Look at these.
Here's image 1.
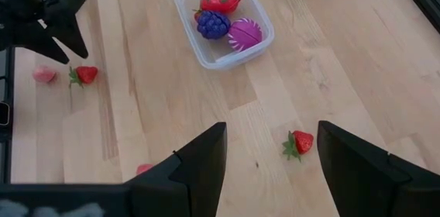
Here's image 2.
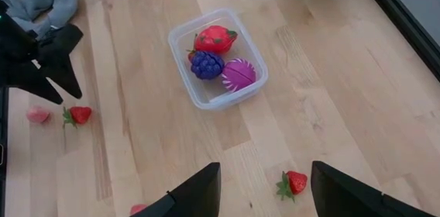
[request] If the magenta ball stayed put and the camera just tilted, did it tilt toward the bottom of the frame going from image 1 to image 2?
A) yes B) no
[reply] B) no
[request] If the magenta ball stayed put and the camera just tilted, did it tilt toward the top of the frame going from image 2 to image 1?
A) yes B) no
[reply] B) no
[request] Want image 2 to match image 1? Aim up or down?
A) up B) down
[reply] B) down
